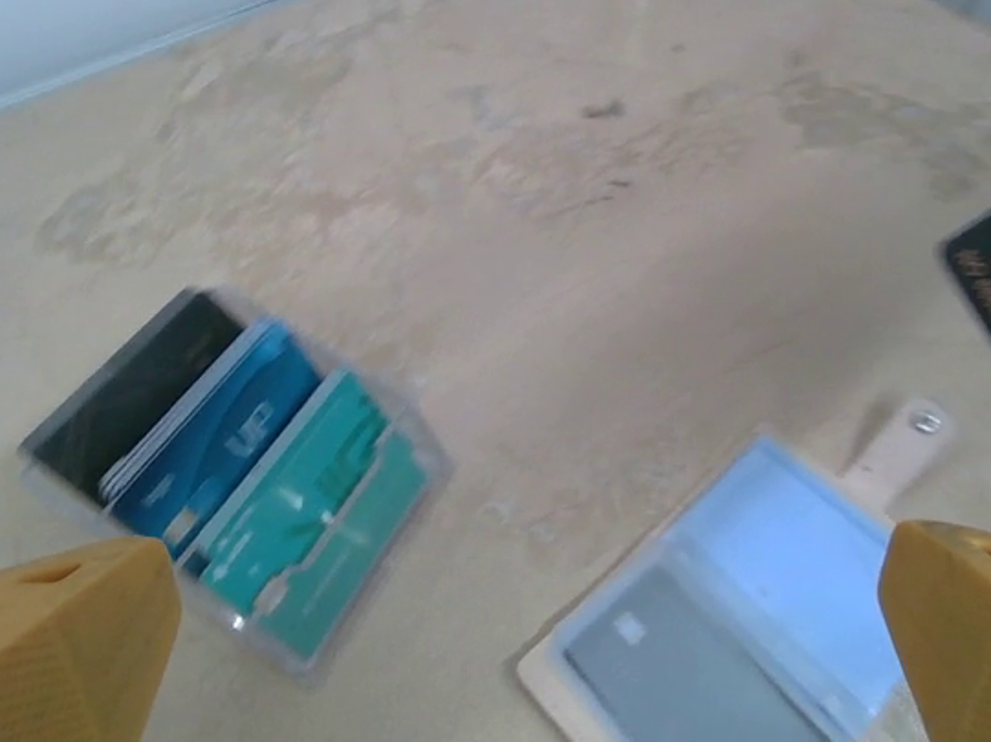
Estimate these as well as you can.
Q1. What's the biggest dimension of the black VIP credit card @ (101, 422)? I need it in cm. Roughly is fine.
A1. 9

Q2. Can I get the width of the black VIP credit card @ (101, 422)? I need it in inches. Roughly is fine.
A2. 1

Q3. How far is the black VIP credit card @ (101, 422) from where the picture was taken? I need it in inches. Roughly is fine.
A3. 10

